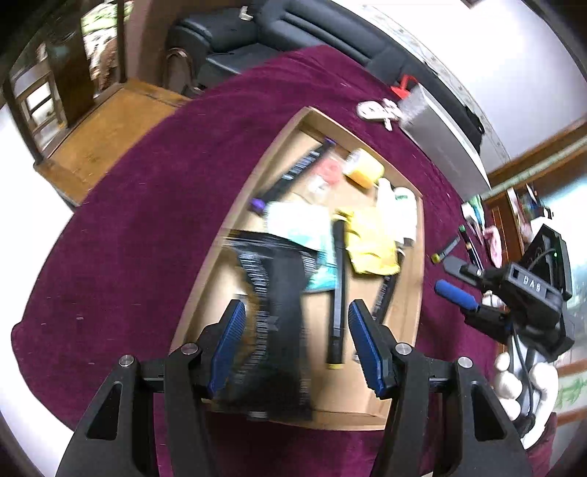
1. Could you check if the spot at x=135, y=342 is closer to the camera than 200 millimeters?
Yes.
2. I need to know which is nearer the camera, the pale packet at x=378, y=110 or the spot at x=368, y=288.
The spot at x=368, y=288.
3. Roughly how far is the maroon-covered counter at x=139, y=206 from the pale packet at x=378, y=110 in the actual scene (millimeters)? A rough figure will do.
435 millimeters.
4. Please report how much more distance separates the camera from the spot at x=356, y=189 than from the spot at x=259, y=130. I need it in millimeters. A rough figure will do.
48 millimeters.
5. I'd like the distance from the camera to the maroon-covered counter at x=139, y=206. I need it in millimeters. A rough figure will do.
147 millimeters.
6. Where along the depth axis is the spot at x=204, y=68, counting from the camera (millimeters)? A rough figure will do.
783 millimeters.
